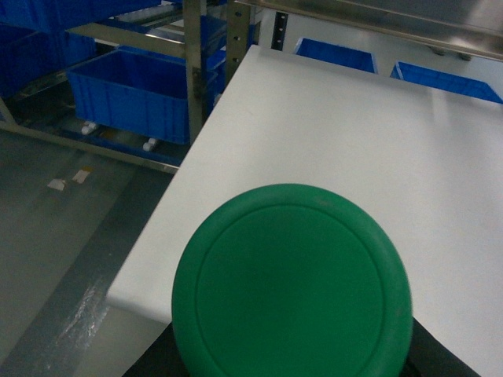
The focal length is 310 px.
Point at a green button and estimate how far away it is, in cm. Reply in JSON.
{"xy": [292, 283], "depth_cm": 6.4}
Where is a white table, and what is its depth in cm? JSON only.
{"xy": [354, 133], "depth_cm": 45.4}
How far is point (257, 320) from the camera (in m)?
0.063
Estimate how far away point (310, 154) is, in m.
0.414
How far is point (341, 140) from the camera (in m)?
0.439
